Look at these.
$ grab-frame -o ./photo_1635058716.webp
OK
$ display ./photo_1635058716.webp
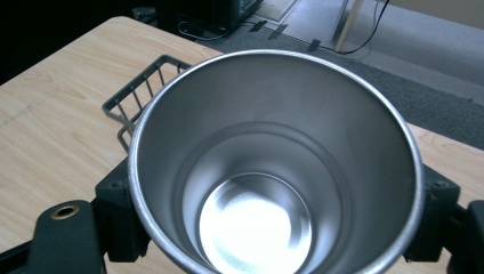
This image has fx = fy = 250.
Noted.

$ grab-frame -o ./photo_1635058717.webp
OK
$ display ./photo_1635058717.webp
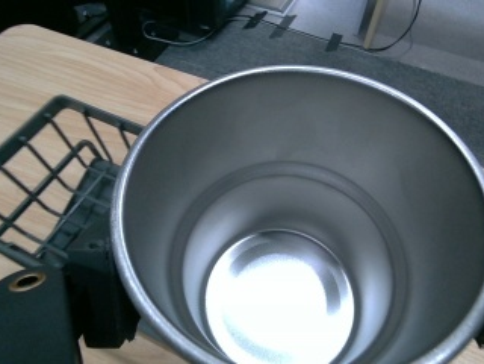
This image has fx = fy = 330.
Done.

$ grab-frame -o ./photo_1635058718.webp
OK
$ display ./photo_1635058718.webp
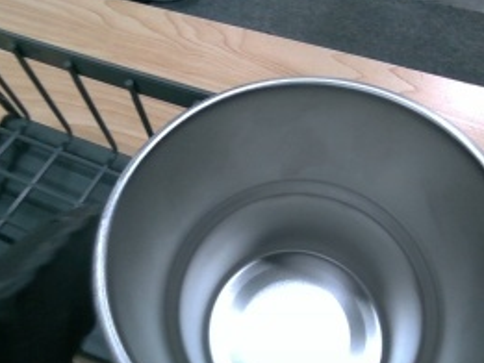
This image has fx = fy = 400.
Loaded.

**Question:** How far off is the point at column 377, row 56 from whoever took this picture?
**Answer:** About 49.5 in.

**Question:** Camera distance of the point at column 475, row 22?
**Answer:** About 51.1 in.

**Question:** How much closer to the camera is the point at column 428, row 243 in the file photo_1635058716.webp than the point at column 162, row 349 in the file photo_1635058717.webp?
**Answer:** 6.0 in.

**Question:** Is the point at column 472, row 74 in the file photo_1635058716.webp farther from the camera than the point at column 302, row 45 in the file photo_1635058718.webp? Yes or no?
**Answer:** Yes.

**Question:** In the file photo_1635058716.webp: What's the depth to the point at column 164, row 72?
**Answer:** About 15.9 in.

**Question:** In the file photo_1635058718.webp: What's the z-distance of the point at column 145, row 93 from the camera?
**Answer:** About 5.6 in.

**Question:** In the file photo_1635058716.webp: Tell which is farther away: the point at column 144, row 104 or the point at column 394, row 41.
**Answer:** The point at column 394, row 41.

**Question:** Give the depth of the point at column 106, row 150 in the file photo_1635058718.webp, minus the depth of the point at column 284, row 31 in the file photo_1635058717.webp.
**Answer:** -53.1 in.

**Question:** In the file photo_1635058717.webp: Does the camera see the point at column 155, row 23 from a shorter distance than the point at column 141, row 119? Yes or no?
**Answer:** No.

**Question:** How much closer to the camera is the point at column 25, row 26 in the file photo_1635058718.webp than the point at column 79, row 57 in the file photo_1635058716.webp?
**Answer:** 3.3 in.

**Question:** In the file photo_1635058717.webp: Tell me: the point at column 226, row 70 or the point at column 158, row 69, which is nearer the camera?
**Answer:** The point at column 158, row 69.

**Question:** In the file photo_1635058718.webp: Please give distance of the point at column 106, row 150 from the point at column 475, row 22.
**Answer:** About 57.4 in.

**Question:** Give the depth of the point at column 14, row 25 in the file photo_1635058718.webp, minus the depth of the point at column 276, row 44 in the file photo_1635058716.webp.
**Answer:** -49.6 in.

